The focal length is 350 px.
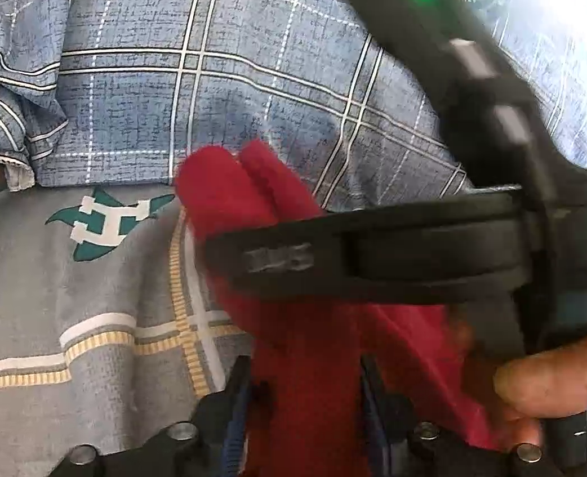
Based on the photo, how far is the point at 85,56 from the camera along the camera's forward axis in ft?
0.683

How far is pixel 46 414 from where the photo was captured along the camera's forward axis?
0.385 ft

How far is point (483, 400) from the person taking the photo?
0.088 m

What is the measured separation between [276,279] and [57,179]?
25.7cm

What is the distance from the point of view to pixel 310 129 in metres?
0.291

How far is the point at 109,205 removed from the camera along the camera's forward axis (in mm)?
244

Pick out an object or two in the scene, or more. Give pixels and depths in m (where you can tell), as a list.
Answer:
- small red garment [318,470]
- grey striped bedsheet [12,328]: 0.141 m

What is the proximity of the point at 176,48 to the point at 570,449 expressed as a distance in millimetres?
322

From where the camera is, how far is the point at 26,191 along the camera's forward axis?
215mm

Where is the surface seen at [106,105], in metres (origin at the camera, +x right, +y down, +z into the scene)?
(-0.149, -0.110, 0.235)

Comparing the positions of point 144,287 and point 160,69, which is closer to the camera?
point 144,287

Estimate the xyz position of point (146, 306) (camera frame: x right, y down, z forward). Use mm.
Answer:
(-82, 36, 178)

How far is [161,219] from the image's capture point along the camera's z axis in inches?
9.07

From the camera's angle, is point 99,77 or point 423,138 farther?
point 423,138

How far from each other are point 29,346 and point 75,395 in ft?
0.170

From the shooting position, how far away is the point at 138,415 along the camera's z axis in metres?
0.129

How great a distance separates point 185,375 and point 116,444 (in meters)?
0.056

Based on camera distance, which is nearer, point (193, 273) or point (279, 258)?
point (279, 258)
